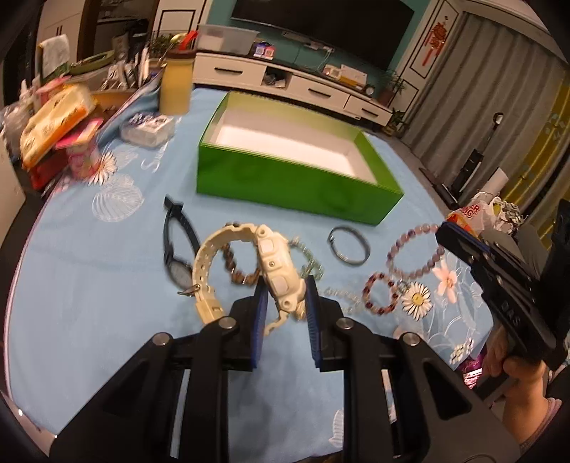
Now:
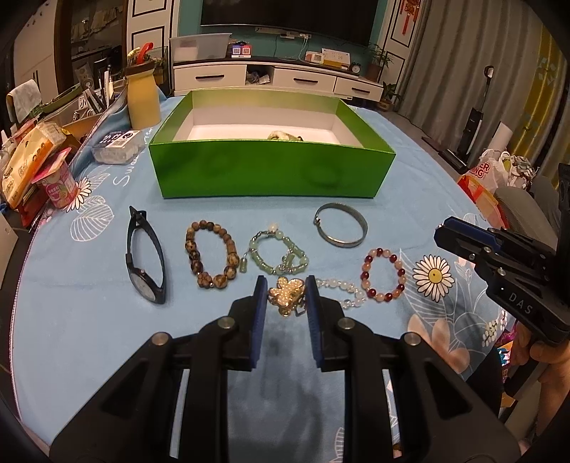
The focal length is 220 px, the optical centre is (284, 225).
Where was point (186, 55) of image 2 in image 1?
[210, 44]
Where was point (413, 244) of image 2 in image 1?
[403, 272]
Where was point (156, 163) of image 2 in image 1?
[200, 161]
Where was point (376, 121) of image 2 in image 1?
[384, 152]
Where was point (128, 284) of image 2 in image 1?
[158, 272]
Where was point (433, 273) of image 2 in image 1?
[416, 297]
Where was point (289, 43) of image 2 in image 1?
[311, 53]
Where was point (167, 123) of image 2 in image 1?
[211, 122]
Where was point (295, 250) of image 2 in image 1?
[314, 262]
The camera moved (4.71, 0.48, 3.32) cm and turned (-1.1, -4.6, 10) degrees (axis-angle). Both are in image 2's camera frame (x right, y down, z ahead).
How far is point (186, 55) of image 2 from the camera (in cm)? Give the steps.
Same point in image 1: (210, 44)
Lens distortion: too large to triangulate
Depth by eye ≈ 119.4 cm
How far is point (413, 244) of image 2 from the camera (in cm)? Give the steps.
Same point in image 1: (403, 272)
Lens distortion: too large to triangulate
Depth by eye ≈ 23.8 cm
